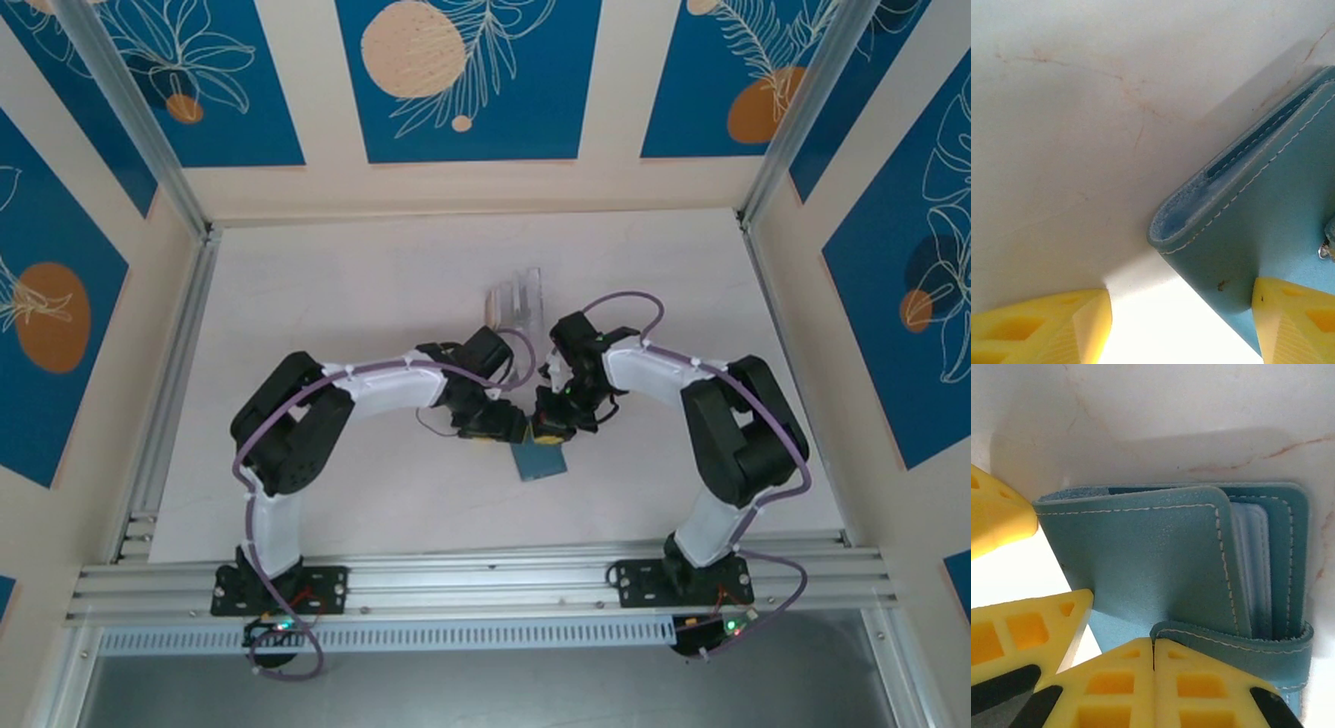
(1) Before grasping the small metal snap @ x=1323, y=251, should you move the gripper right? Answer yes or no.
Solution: Yes.
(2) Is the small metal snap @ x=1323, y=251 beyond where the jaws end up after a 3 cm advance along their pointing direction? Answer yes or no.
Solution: No.
